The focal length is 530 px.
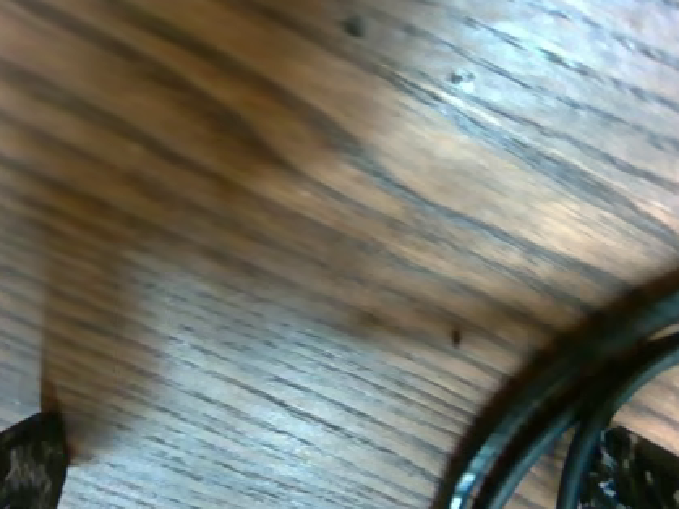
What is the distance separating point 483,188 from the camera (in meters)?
0.079

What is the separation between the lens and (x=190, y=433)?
95 mm

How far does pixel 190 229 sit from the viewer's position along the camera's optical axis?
0.080 meters

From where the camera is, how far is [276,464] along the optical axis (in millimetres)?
98

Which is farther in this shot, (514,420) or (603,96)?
(514,420)

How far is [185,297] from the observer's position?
0.278ft

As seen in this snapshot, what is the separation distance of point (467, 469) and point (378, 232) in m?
0.051

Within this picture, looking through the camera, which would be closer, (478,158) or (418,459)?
(478,158)

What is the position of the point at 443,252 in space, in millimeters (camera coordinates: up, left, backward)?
(0, -16, -83)

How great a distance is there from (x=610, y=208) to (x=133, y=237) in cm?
7.3

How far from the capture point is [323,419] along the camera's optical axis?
94 millimetres

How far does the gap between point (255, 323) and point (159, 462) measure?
0.117 feet

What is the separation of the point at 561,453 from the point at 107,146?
9.4 centimetres

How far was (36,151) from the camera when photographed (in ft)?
0.247

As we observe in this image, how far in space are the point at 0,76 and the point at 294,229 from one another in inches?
1.83

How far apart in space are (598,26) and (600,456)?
67mm

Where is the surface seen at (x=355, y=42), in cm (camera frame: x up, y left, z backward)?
(2.9, -0.2, -7.1)

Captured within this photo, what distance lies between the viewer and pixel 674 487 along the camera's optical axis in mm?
70

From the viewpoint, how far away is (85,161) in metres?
0.076

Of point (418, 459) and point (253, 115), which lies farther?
point (418, 459)

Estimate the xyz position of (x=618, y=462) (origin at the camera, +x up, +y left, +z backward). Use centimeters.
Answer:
(-3.3, -4.3, -8.3)
